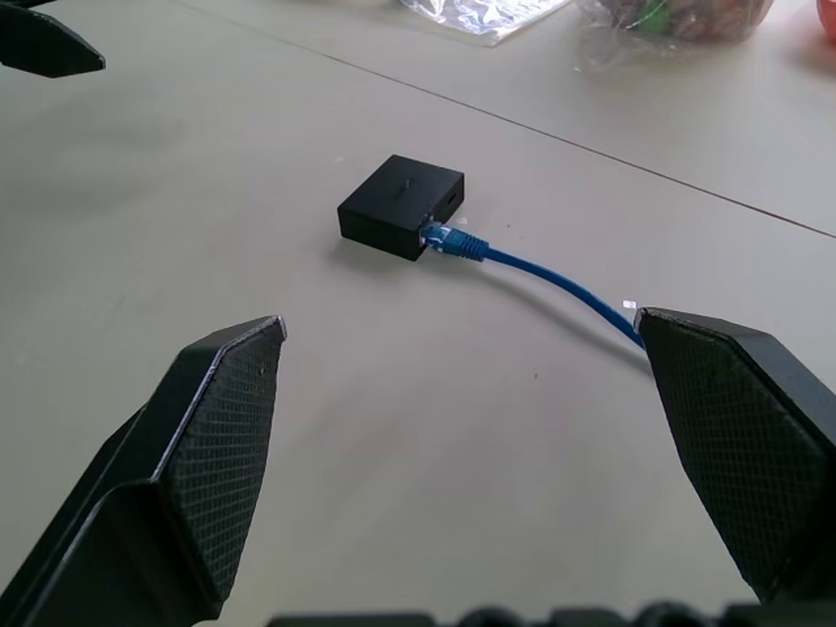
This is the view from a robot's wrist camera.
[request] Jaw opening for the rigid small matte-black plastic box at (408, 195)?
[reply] 0.048 meters.
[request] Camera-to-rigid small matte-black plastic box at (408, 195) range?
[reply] 0.257 meters.
